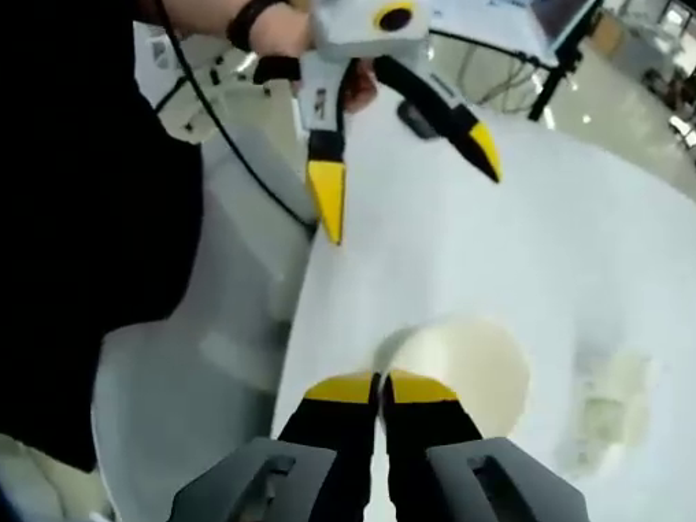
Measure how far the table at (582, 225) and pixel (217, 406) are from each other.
22.0 inches.
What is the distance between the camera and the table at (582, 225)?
13.9 inches.
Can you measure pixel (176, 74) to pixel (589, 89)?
149.9 inches.
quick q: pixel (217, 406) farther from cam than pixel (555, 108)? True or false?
False.
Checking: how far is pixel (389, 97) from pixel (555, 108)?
85.2 inches.
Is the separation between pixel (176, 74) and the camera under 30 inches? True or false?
False.
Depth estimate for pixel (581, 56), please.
13.4 inches.
